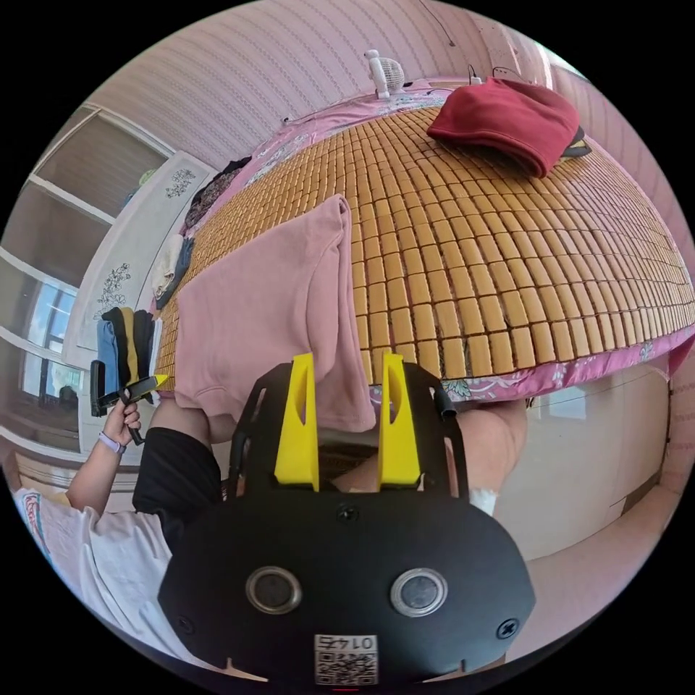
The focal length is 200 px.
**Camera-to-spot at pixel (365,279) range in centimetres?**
The camera is 24.1 centimetres from the spot at pixel (365,279).

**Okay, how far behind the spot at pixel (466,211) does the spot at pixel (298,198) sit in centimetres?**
It's 18.2 centimetres farther away.

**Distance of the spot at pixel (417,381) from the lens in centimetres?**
Approximately 9.4 centimetres.

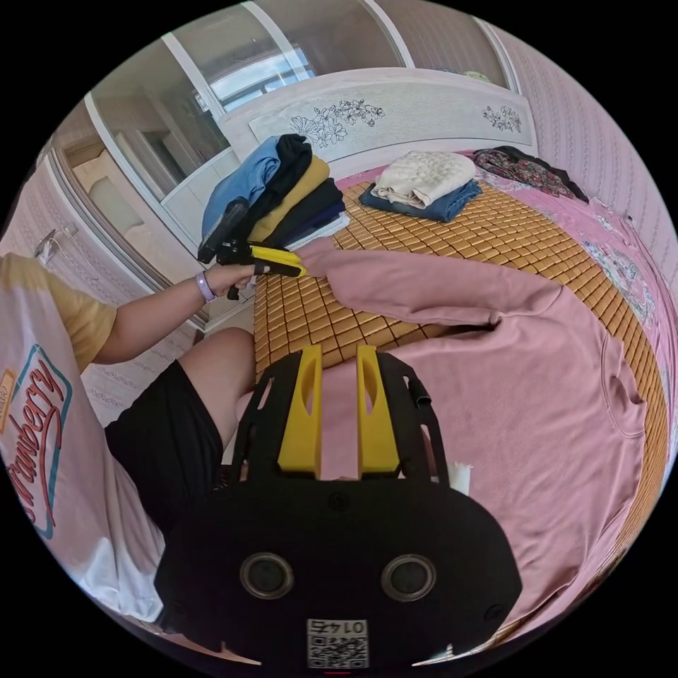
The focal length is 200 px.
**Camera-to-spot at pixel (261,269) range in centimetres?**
The camera is 32.2 centimetres from the spot at pixel (261,269).

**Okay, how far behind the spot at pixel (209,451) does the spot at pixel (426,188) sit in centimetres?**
It's 7.7 centimetres farther away.

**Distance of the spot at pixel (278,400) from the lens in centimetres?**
Approximately 8.0 centimetres.

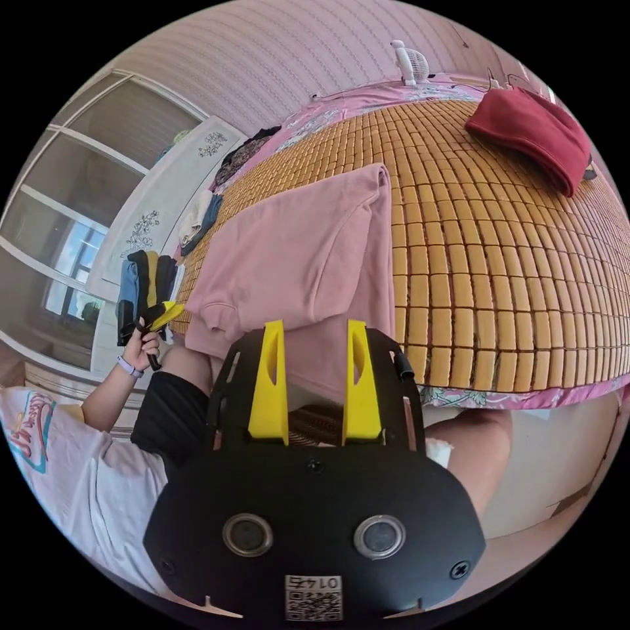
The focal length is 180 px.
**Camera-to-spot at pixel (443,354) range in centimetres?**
The camera is 15.4 centimetres from the spot at pixel (443,354).

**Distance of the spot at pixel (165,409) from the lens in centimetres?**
Approximately 27.3 centimetres.

